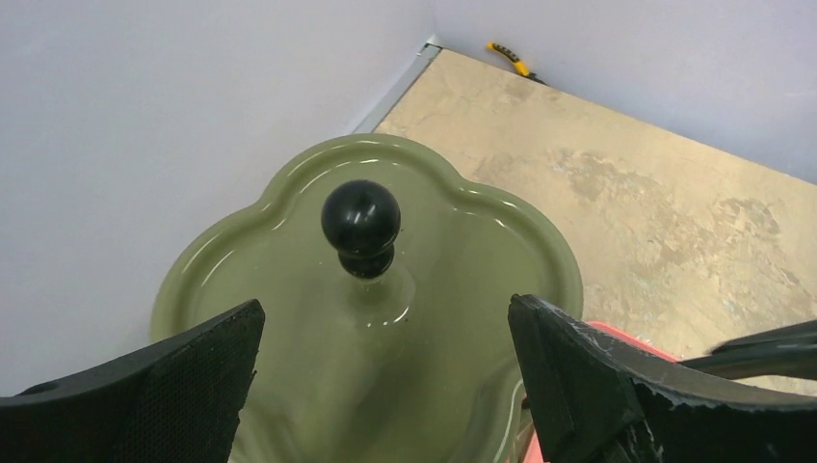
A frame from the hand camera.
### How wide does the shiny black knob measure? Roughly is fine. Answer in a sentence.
My estimate is 3 centimetres.

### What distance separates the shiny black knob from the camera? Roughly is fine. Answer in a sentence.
I'd say 15 centimetres.

